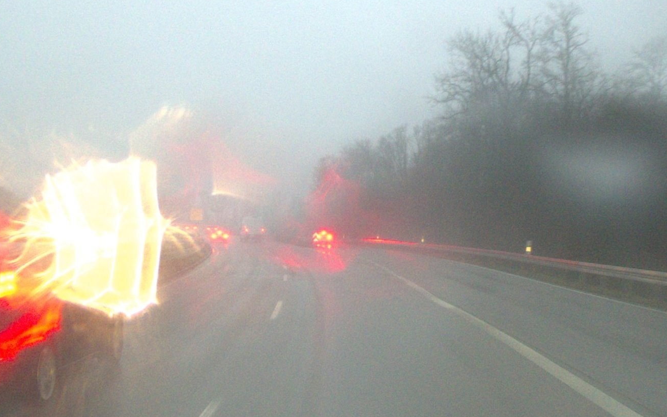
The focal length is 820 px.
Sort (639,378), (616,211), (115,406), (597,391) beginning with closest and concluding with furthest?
(115,406)
(597,391)
(639,378)
(616,211)

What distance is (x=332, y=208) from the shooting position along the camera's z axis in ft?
243

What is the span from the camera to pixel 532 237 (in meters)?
33.4

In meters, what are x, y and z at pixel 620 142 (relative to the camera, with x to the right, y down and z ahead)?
(12.09, -2.65, 34.13)

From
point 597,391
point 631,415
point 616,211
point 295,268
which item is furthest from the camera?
point 295,268

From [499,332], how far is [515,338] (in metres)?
0.83

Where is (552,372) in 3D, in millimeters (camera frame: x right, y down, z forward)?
(2530, 1809, 9334)

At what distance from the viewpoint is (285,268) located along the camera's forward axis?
73.9m

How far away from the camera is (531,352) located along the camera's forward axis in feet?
35.2

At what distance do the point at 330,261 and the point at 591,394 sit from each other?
66171mm

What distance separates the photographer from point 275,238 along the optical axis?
7384 centimetres

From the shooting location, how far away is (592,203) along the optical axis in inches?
1344

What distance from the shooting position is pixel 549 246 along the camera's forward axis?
3307cm

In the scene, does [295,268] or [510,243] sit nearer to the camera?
[510,243]

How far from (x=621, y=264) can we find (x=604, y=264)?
0.87m

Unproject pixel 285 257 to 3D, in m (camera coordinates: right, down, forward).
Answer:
(-4.27, 4.19, 73.83)

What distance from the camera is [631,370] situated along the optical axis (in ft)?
29.8

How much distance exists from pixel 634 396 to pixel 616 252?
27.5 m

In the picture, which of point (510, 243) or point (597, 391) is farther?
point (510, 243)

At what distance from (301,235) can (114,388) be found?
6563cm

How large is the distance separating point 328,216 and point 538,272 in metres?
42.0

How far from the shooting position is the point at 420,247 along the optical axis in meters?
61.2
